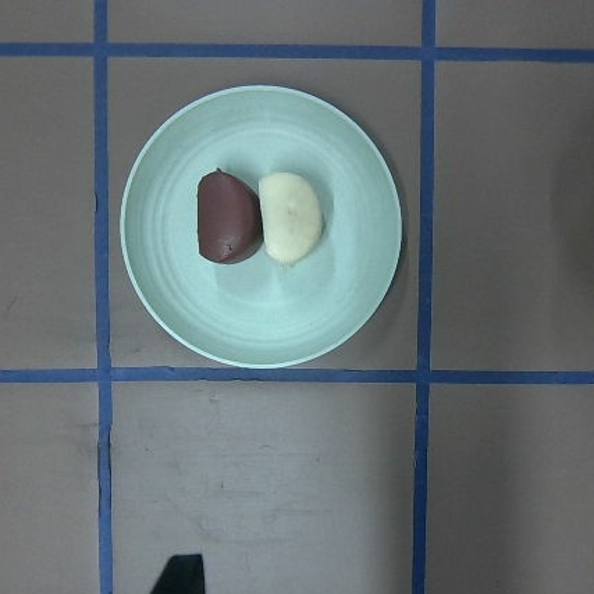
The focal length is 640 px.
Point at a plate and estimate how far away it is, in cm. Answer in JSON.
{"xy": [258, 313], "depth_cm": 48.4}
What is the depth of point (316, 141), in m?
0.47
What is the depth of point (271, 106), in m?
0.46
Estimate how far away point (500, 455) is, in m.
0.49
